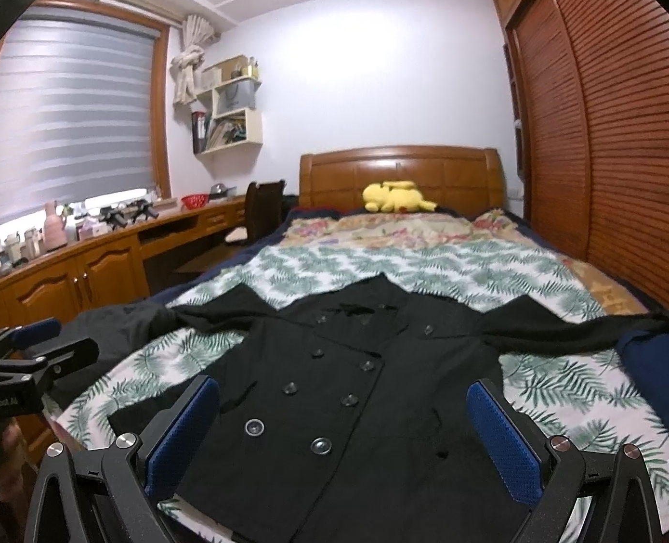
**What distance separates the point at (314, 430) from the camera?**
About 32 cm.

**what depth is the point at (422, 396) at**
About 36 cm.

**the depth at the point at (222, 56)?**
About 204 cm.

